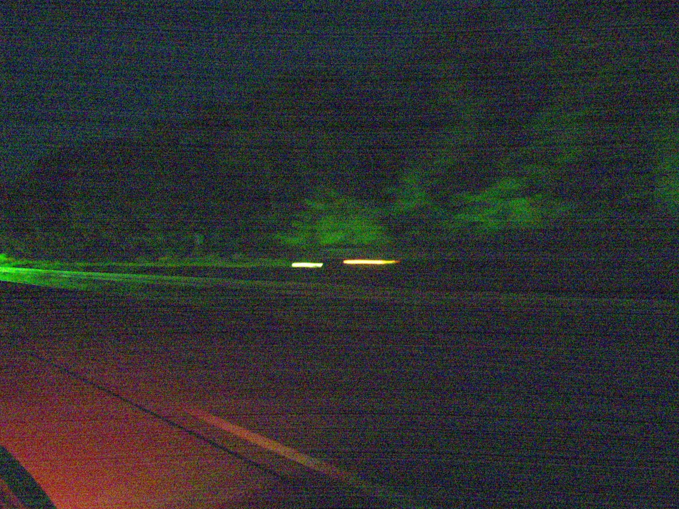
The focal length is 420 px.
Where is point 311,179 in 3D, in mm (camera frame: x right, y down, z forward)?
(-2623, -6933, 40161)

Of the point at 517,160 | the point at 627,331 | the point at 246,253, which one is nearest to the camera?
the point at 627,331

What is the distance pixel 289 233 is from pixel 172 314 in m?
25.5

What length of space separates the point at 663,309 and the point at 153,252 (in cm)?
5713

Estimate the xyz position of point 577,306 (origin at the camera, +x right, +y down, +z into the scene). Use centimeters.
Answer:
(356, 76, 630)

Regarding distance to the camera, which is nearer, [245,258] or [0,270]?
[0,270]

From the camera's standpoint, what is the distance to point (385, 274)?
9.64 meters

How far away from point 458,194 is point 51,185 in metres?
69.7

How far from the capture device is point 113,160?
5540 cm

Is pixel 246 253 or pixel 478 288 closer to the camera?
pixel 478 288

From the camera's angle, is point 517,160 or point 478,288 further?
point 517,160

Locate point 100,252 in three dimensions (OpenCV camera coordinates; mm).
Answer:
(-38294, -337, 68127)

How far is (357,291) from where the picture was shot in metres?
8.98

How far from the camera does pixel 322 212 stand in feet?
123

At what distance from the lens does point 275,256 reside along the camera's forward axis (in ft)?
127

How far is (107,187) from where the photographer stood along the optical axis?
54.0 meters

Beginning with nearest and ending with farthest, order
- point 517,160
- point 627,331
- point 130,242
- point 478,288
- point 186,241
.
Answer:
point 627,331 < point 478,288 < point 517,160 < point 186,241 < point 130,242

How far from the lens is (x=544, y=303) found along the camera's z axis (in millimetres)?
6611

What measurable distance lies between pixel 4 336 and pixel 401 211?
2612 cm

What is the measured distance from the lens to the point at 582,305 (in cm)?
630

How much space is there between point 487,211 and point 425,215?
4.28m

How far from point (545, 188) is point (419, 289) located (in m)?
21.5

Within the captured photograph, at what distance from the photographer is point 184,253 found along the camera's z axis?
49481 millimetres
